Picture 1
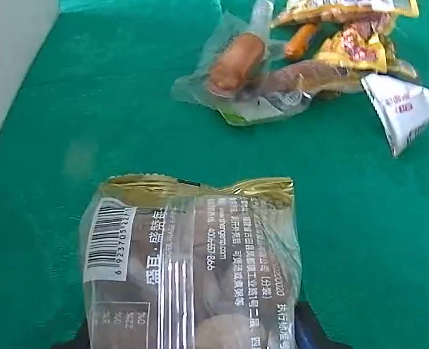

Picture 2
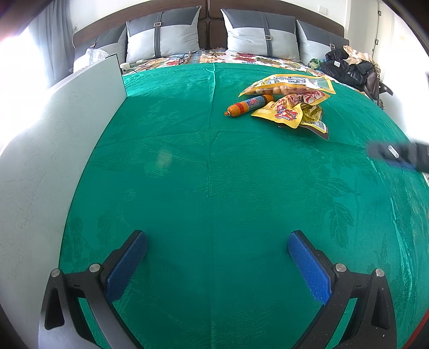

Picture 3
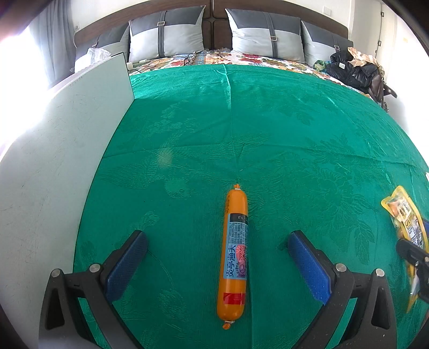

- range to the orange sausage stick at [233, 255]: 8.9 centimeters
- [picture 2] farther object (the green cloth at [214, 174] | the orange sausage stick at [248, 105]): the orange sausage stick
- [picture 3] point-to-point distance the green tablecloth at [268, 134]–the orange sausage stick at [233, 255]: 14.1 centimeters
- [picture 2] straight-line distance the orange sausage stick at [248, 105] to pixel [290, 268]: 18.9 centimeters
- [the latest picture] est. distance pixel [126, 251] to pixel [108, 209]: 6.5 centimeters
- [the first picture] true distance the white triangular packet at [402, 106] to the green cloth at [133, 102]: 18.5 centimeters
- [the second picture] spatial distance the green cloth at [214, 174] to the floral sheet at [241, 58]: 92.4 centimeters
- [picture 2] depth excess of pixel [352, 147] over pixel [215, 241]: 6.4 centimeters
